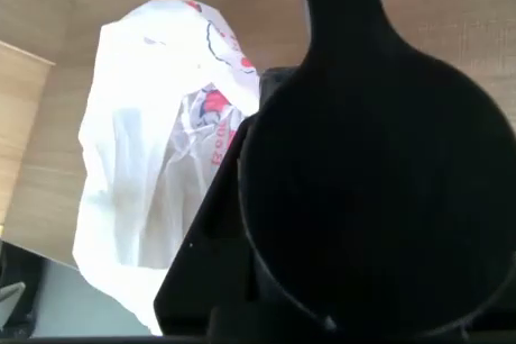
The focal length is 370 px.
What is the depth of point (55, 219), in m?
0.562
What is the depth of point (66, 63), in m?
0.683
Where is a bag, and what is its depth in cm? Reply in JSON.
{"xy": [173, 99], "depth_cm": 44.8}
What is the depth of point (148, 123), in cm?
44.1
